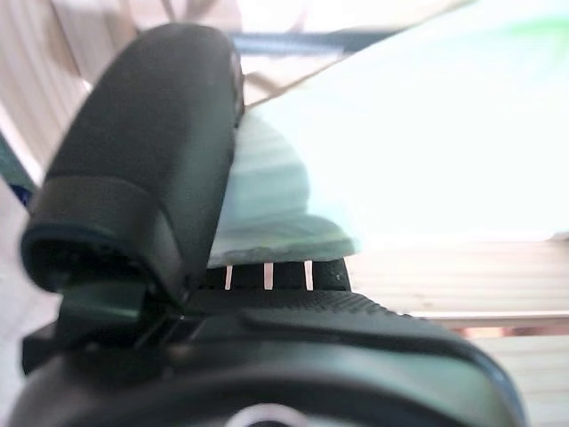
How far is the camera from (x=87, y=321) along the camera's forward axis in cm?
4.4

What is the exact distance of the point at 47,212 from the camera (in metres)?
0.04

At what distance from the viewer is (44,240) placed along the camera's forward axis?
4.2cm

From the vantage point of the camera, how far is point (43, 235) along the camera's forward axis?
0.04 metres

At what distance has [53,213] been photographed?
0.135 feet

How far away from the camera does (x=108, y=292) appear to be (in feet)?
0.15

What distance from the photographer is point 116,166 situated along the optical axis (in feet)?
0.15

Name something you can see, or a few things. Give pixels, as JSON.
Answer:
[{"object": "cabbage", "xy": [426, 132]}]
